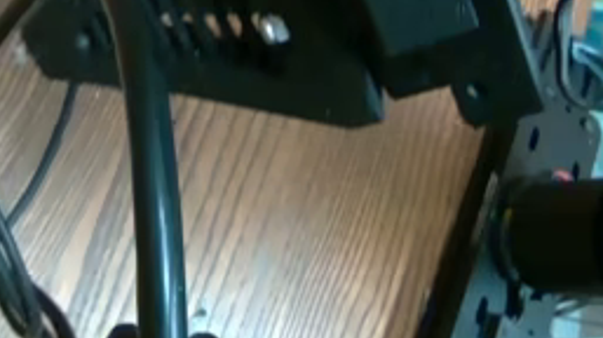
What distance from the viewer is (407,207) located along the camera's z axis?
0.452 m

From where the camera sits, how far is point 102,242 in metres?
0.339

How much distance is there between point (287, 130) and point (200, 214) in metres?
0.069

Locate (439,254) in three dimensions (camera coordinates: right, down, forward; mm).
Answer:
(77, 48, 465)

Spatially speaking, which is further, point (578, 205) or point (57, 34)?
point (578, 205)

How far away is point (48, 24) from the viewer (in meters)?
0.161

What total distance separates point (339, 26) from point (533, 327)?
360mm

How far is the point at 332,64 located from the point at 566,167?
39.1cm

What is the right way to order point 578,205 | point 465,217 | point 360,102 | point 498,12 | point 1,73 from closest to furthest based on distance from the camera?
point 498,12
point 360,102
point 1,73
point 578,205
point 465,217

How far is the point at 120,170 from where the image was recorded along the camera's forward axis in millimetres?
347

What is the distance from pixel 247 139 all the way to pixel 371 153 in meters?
0.082

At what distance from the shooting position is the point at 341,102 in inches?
5.86

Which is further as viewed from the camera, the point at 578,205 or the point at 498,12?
the point at 578,205

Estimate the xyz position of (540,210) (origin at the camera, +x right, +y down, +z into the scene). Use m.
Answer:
(0.122, 0.020, 0.424)

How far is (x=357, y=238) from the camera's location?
0.429 m

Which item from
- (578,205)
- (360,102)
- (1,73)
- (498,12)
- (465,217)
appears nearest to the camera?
(498,12)

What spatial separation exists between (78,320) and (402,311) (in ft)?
0.621

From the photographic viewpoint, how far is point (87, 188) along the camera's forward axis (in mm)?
337

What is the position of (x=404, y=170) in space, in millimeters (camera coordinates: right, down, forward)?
(57, 0, 454)

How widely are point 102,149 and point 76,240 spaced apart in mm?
43

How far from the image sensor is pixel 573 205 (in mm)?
410

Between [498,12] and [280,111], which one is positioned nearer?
[498,12]

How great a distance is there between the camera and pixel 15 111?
0.318 m
